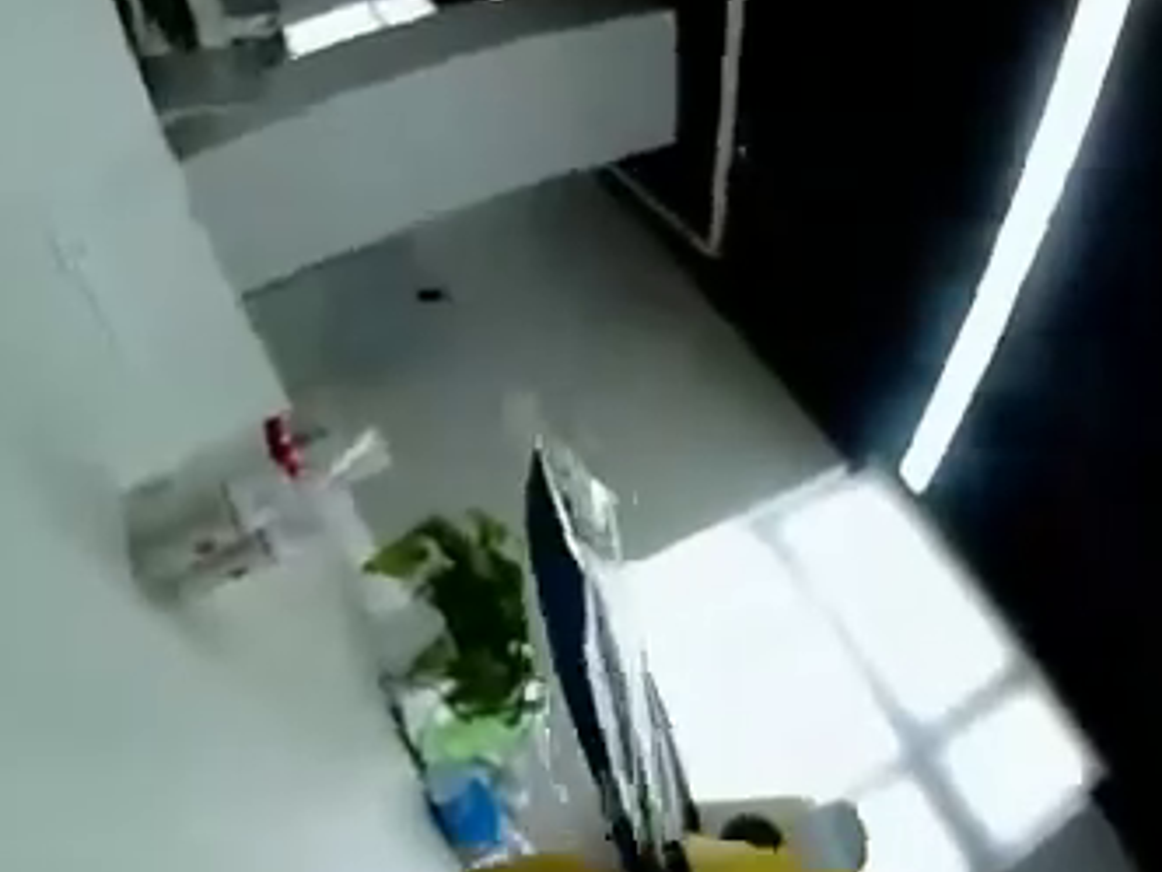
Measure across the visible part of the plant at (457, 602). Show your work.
True size ≈ 37.7 cm
Opposite edges: (427, 523), (507, 729)
Size in pixels = √((507 − 427)² + (729 − 523)²) = 221 px
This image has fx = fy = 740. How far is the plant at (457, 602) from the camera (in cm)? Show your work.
Distance = focal length × true size ÷ size in pixels = 740 × 37.7 ÷ 221 = 126.2 cm
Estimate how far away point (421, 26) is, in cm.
258.7
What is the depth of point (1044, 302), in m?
2.321
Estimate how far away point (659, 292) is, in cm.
362.9
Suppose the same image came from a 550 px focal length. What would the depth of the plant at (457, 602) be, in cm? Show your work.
Distance = focal length × true size ÷ size in pixels = 550 × 37.7 ÷ 221 = 93.8 cm
